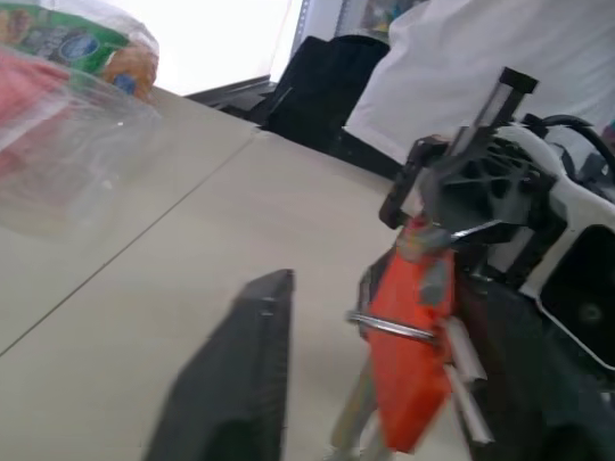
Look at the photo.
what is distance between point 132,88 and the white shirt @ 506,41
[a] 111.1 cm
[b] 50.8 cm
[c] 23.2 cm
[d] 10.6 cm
[b]
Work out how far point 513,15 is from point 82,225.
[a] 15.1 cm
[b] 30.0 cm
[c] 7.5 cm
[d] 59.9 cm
[d]
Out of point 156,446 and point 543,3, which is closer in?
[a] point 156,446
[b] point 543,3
[a]
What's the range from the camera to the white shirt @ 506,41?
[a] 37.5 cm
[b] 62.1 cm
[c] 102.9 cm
[b]
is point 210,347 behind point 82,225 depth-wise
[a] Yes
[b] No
[b]
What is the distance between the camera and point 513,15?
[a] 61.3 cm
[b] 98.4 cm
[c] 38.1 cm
[a]
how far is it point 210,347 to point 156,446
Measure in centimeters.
1.6 cm
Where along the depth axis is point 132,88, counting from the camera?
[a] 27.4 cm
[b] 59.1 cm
[b]
